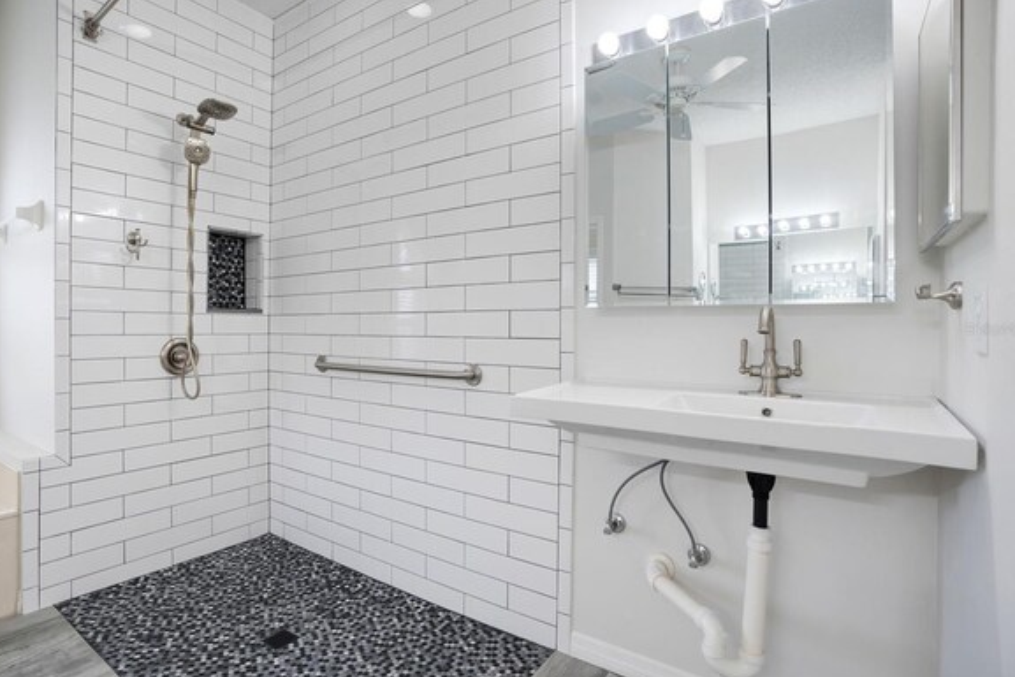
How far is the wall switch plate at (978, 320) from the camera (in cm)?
102.3
